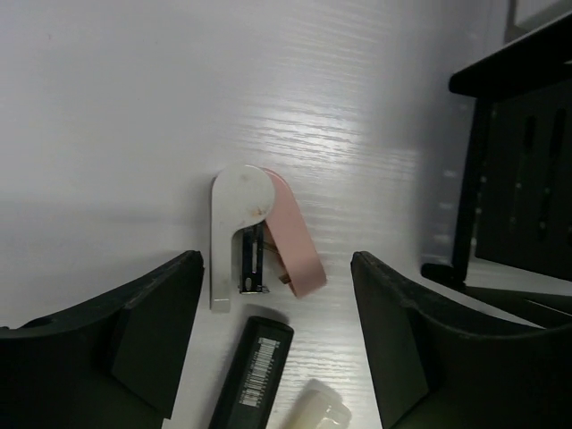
The arm's lateral step to align the jaws with the black marker is 0.010 meters to the left.
